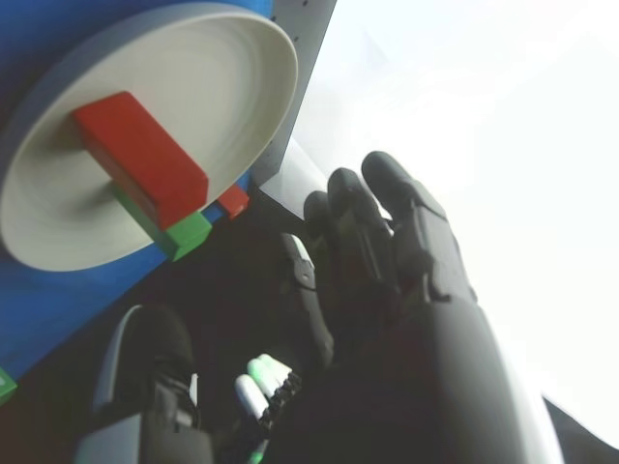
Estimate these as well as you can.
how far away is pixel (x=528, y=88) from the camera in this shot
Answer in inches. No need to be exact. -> Pixel (x=528, y=88) sits about 11 in away.
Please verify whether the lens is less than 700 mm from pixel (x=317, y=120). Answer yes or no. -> Yes
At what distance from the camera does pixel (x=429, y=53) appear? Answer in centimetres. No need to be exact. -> I'd say 31 cm.
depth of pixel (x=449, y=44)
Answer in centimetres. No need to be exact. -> The camera is 29 cm from pixel (x=449, y=44).
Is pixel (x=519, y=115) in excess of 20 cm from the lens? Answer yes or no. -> Yes
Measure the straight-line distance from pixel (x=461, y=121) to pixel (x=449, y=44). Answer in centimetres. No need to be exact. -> My estimate is 8 cm.
